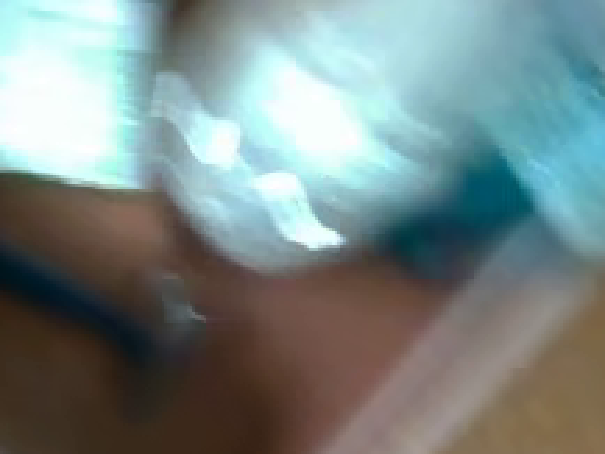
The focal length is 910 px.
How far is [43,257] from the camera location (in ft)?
0.942

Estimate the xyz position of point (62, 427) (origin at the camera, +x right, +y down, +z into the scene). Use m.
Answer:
(-0.077, 0.064, 0.283)

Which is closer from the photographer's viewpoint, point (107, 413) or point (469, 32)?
point (469, 32)

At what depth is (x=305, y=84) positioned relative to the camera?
17.8 cm

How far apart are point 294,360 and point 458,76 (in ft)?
0.530

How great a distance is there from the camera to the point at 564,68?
0.509 ft

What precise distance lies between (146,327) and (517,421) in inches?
5.21

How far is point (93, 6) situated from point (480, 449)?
7.53 inches

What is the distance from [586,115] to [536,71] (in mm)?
16

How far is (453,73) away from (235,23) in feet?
0.179

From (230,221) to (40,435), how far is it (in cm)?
12.4

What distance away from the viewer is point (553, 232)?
7.54 inches

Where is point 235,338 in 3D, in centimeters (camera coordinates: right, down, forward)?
(-2.2, 3.7, 29.5)

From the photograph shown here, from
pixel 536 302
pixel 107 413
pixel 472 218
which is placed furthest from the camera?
pixel 536 302

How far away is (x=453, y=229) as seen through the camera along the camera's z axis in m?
0.214

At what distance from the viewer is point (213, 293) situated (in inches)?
11.62

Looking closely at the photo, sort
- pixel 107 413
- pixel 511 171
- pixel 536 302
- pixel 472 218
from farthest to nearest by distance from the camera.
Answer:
pixel 536 302
pixel 107 413
pixel 472 218
pixel 511 171

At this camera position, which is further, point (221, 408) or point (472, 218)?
point (221, 408)

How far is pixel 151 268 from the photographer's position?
29.3 centimetres

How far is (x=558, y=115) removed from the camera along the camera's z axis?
162 millimetres

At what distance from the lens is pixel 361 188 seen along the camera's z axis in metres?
0.196

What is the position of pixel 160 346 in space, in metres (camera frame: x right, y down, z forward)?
(-0.046, 0.039, 0.291)

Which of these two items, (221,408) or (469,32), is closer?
(469,32)
